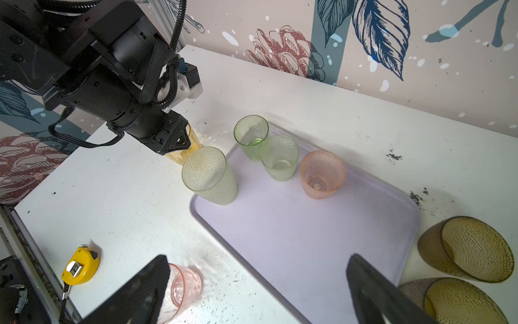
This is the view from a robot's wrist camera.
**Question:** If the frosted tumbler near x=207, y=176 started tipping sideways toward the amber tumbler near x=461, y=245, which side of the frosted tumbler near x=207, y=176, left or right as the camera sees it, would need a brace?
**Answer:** Right

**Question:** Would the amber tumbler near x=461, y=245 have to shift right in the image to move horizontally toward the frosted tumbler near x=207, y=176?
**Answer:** No

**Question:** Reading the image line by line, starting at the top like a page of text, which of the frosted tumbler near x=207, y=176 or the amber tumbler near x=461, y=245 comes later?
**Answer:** The amber tumbler

